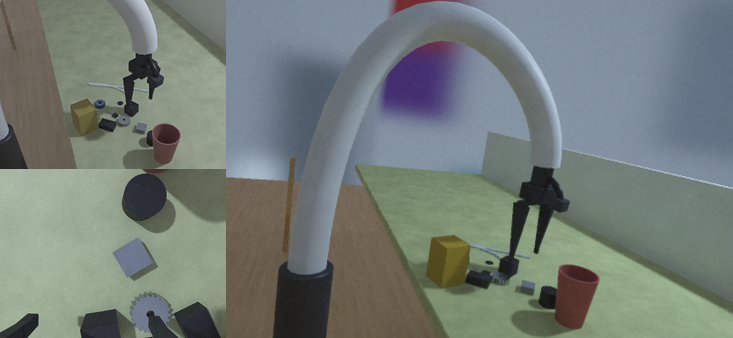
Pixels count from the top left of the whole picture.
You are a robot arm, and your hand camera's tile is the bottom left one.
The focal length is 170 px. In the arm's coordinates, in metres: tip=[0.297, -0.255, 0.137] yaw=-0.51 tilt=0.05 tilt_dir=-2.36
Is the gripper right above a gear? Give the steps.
Gear: at (146, 306)
Where the gripper would land: (98, 297)
Offset right in the picture ≈ 0.048 m
Offset up in the picture ≈ -0.003 m
Picture right, in the arm's axes = (cos(yaw), sin(yaw)) = (cos(-0.51), sin(-0.51)) = (0.873, -0.488)
Picture up, in the arm's axes = (-sin(yaw), cos(yaw)) = (0.488, 0.873)
Move = offset right × picture right + offset up × picture up = 0.048 × (0.873, -0.488) + (-0.003) × (0.488, 0.873) = (0.040, -0.026) m
Goal = tip + move = (0.297, -0.255) + (0.040, -0.026) = (0.337, -0.281) m
Distance to move = √(0.040² + (-0.026)²) = 0.048 m
Lined up (within 0.02 m)? 0.048 ≥ 0.02, so no
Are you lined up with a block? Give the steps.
Block: at (100, 325)
Where the gripper would land: (98, 297)
Offset right in the picture ≈ 0.005 m
Offset up in the picture ≈ -0.015 m
Picture right, in the arm's axes = (cos(yaw), sin(yaw)) = (cos(-0.51), sin(-0.51)) = (0.873, -0.488)
Picture up, in the arm's axes = (-sin(yaw), cos(yaw)) = (0.488, 0.873)
Move = offset right × picture right + offset up × picture up = 0.005 × (0.873, -0.488) + (-0.015) × (0.488, 0.873) = (-0.003, -0.016) m
Goal = tip + move = (0.297, -0.255) + (-0.003, -0.016) = (0.294, -0.271) m
Distance to move = √((-0.003)² + (-0.016)²) = 0.016 m
Lined up (within 0.02 m)? 0.016 < 0.02, so yes
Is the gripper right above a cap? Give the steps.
Cap: at (143, 197)
Where the gripper would land: (98, 297)
Offset right in the picture ≈ 0.038 m
Offset up in the picture ≈ 0.098 m
Picture right, in the arm's axes = (cos(yaw), sin(yaw)) = (cos(-0.51), sin(-0.51)) = (0.873, -0.488)
Picture up, in the arm's axes = (-sin(yaw), cos(yaw)) = (0.488, 0.873)
Move = offset right × picture right + offset up × picture up = 0.038 × (0.873, -0.488) + 0.098 × (0.488, 0.873) = (0.081, 0.067) m
Goal = tip + move = (0.297, -0.255) + (0.081, 0.067) = (0.378, -0.188) m
Distance to move = √(0.081² + 0.067²) = 0.105 m
Lined up (within 0.02 m)? 0.105 ≥ 0.02, so no
